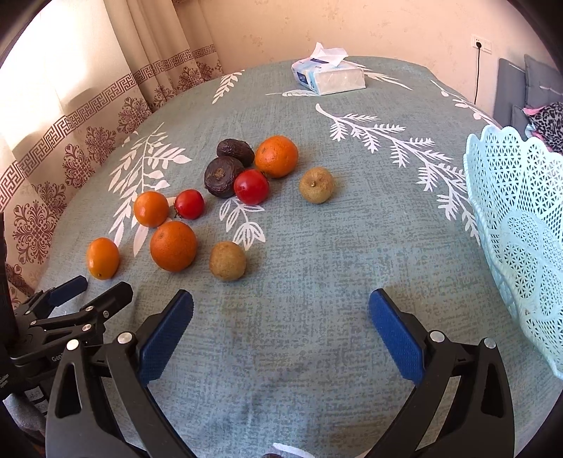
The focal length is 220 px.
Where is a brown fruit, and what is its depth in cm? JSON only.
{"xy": [227, 260], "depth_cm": 13.1}
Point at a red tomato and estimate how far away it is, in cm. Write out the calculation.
Pixel: (251, 185)
Edge pixels: (239, 174), (264, 199)
Size in the image = √((264 − 239)² + (199 − 174)²) = 35 px
Real size ≈ 2.9 cm
Depth = focal length × real size / size in the image = 220 × 2.9 / 35 = 18.2 cm
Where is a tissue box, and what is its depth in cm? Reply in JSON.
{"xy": [325, 78], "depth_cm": 27.7}
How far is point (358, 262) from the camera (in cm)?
13.0
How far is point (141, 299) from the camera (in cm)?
14.6
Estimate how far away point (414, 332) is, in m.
0.065
